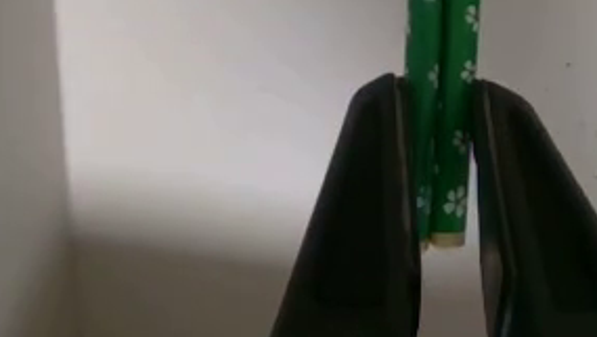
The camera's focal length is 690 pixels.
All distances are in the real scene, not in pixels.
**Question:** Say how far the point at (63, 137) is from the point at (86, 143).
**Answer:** 0.007m

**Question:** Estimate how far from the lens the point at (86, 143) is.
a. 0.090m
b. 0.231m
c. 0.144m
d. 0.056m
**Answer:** b. 0.231m

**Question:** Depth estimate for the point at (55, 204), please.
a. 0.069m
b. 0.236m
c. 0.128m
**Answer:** b. 0.236m

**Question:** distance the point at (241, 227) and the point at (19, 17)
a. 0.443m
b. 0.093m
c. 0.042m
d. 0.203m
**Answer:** b. 0.093m

